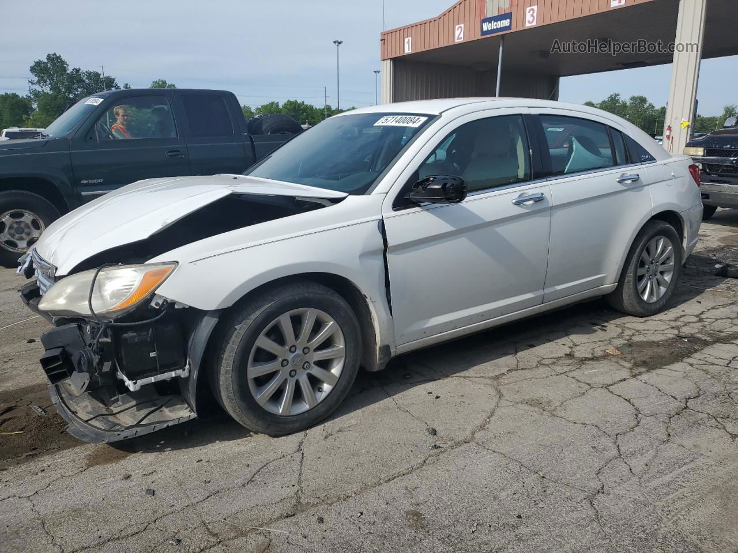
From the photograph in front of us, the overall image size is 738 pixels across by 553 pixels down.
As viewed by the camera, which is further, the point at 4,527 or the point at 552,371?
the point at 552,371

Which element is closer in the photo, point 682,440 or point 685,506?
point 685,506

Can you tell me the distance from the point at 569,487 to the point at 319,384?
136 centimetres

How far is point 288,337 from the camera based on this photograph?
304 centimetres

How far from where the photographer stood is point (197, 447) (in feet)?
9.95

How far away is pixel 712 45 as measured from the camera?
20.9 m

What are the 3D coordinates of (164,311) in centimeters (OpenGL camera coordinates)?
(-97, -16, -277)

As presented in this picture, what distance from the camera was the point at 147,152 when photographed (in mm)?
7328

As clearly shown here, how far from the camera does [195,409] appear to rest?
9.45 feet

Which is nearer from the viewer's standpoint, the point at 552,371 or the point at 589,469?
the point at 589,469

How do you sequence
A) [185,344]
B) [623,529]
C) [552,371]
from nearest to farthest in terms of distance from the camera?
1. [623,529]
2. [185,344]
3. [552,371]

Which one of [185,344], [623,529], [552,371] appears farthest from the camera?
[552,371]

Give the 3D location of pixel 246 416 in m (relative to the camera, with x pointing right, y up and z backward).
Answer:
(-0.62, -0.71, -2.97)

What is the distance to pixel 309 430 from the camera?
10.5 feet

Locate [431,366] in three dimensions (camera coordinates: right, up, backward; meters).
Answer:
(0.43, -0.62, -4.02)

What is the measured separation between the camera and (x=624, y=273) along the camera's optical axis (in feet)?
15.4

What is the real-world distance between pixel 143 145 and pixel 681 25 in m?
11.1

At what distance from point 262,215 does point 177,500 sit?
58.1 inches

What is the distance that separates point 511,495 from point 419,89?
2230 centimetres

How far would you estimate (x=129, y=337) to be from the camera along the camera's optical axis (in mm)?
2713

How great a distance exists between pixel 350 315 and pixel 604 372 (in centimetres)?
185

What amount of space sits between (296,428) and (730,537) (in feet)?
6.57

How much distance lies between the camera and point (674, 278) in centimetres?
509
